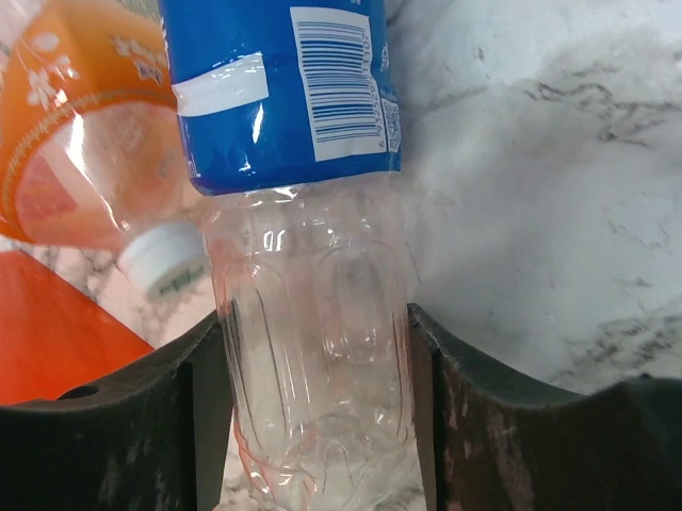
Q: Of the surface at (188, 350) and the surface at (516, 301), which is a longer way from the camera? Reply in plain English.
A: It's the surface at (516, 301).
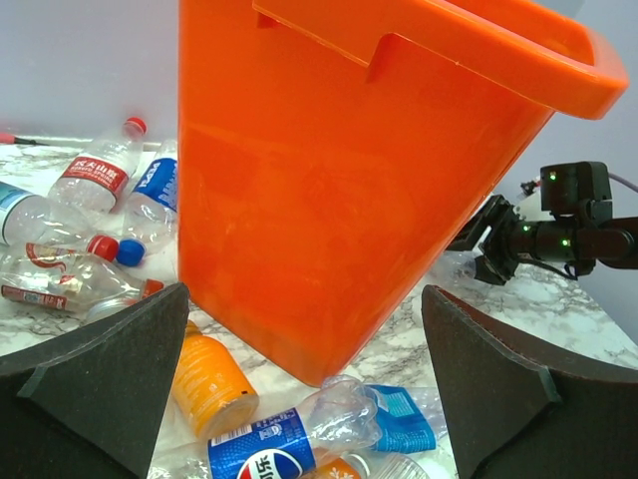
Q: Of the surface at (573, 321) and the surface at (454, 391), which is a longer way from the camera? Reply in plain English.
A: It's the surface at (573, 321).
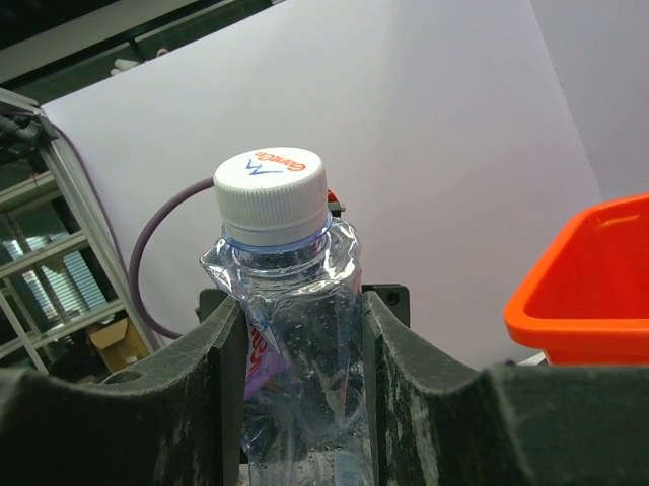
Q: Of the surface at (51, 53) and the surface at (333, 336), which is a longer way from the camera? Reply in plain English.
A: It's the surface at (51, 53).
